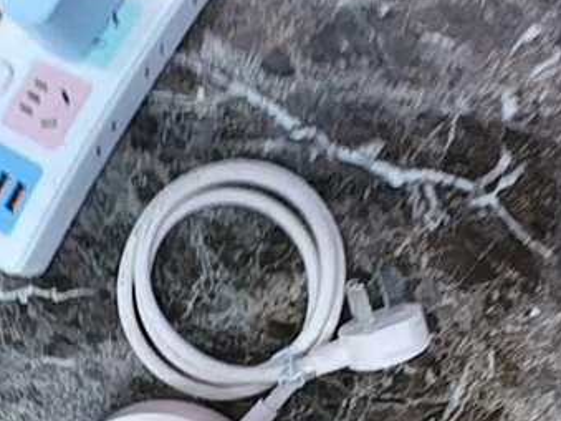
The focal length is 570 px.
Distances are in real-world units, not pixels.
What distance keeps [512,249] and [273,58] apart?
144 mm

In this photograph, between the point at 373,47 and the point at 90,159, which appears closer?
the point at 90,159

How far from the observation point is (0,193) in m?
0.229

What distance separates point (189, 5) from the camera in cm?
25.2

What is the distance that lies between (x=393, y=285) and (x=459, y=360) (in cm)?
4.7

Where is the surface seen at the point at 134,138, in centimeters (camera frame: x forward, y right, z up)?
(26.2, -6.8, 3.5)

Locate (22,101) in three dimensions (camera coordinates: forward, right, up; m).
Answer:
(0.234, -0.114, 0.051)

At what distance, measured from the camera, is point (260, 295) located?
0.826ft

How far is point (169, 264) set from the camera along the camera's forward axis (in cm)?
25.4

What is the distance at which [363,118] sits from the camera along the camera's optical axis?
0.861 feet

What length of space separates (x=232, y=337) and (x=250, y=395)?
27 mm

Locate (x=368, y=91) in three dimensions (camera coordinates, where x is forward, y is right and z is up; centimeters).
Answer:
(26.4, 4.2, 5.6)

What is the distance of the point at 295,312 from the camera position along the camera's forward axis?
25.1 cm

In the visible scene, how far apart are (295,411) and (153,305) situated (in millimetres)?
80

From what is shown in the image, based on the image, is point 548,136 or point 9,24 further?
point 548,136

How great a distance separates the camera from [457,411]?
24.4cm

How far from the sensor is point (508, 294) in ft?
0.824

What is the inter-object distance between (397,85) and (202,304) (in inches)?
5.41

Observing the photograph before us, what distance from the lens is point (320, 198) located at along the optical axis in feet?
0.843

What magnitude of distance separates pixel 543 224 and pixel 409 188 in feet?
0.228
